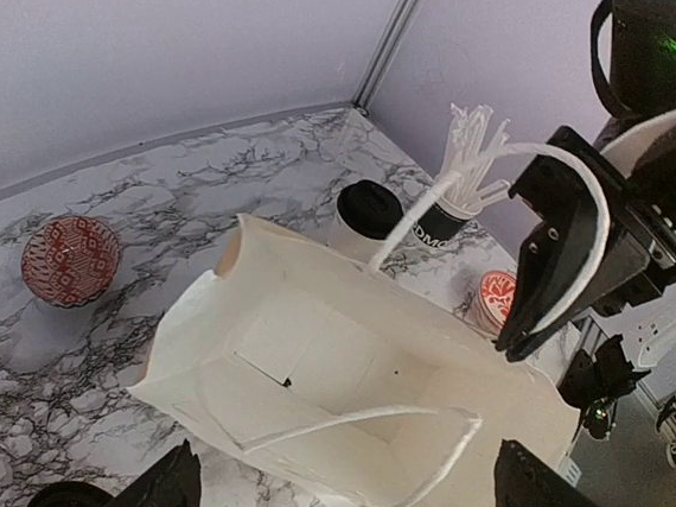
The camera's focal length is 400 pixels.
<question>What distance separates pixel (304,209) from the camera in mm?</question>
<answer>Somewhere near 617 millimeters.</answer>
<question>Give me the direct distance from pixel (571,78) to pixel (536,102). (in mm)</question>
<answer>About 87 millimeters.</answer>
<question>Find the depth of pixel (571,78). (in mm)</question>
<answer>About 603 millimeters from the camera.</answer>
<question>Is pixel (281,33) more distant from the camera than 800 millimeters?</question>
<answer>no</answer>
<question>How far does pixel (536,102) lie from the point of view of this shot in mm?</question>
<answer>It's about 670 millimeters away.</answer>
